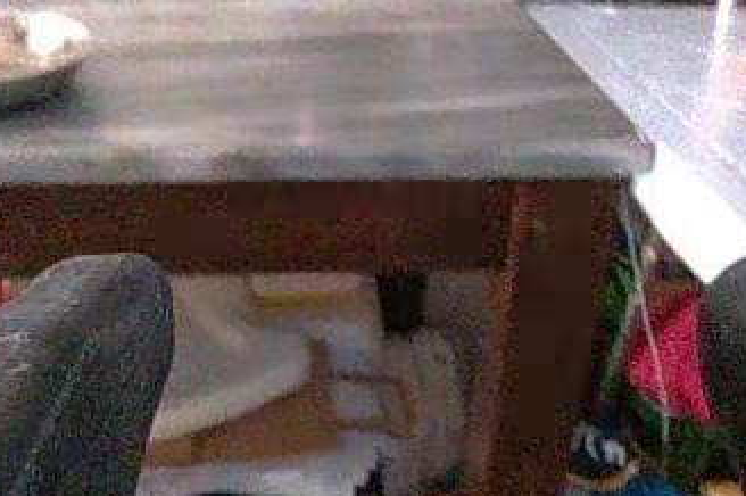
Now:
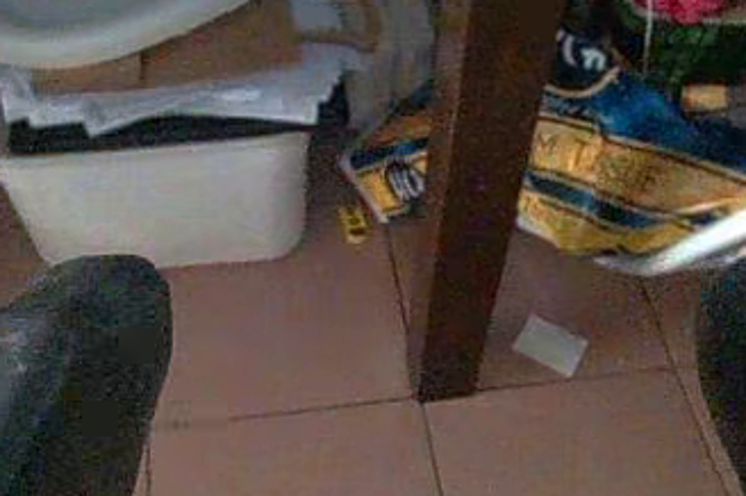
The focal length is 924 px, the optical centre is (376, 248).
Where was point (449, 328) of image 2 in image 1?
out of view
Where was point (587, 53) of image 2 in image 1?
[609, 447]
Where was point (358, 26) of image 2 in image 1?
[395, 412]
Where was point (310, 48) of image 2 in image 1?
[349, 434]
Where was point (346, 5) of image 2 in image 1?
[385, 392]
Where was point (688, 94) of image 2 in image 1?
[705, 489]
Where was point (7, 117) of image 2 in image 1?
hidden
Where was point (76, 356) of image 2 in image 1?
on the gripper
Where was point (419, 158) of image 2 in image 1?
out of view
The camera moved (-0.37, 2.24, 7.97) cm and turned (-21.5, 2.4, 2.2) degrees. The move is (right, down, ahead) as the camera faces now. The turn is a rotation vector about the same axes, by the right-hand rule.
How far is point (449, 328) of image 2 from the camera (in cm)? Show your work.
Match in image 1: out of view, so can't triangulate
Estimated depth ≈ 85.3 cm
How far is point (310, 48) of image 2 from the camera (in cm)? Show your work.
Match in image 1: (349, 434)
Lens distortion: small
With the camera's turn undone = (349, 434) rotated by (21.5, -2.4, -2.2) degrees = (310, 85)
Shift in y = 85 − 48 = 37 px
Pixels from centre = 85 − 248 = -163 px
Depth = (focal length × move down − pixels from centre × move ahead) / shift = (924 × 2.24 − (-163) × 7.97) / 37 = (2069.76 − (-1299.11)) / 37 = 3368.87 / 37 = 91.1 cm
